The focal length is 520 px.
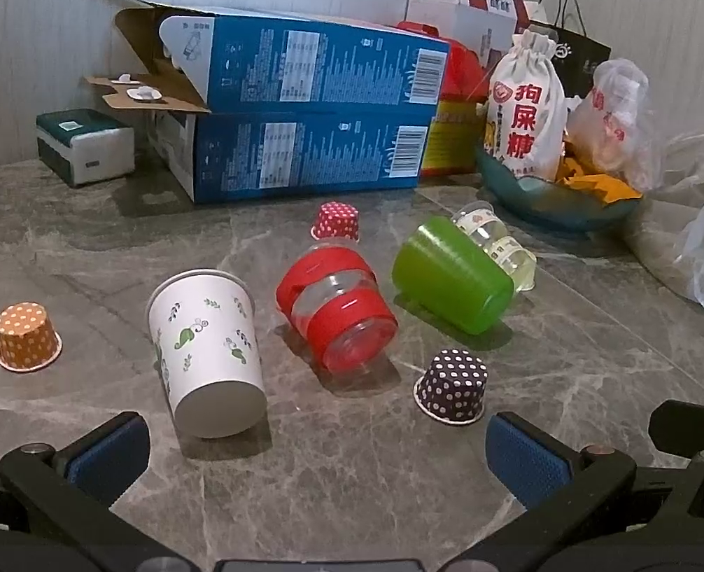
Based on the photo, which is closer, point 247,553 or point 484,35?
point 247,553

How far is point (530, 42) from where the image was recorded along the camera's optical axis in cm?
59.3

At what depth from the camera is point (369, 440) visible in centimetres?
30.3

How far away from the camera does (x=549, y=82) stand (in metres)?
0.590

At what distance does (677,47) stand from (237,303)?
99.3cm

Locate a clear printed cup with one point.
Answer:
(499, 242)

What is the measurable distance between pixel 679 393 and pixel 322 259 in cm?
33.5

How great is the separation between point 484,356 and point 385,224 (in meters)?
0.230

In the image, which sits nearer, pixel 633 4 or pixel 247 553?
pixel 247 553

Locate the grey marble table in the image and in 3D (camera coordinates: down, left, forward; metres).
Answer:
(303, 473), at (0.103, 0.026, 0.274)

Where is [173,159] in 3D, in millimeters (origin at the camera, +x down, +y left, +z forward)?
(-151, 209, 581)

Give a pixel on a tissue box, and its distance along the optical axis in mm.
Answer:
(86, 148), 529 mm

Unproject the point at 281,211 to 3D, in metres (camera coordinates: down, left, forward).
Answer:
(-0.082, 0.076, 0.562)

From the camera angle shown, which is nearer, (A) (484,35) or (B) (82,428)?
(B) (82,428)

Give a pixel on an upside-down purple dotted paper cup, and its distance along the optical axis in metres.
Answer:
[453, 386], 0.318 metres

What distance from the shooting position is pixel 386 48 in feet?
1.835

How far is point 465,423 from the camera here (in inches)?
12.84

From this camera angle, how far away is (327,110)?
1.846 ft

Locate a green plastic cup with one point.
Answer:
[450, 277]

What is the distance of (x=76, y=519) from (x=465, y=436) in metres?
0.285

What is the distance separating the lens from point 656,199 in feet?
2.019

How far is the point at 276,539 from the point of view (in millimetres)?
235
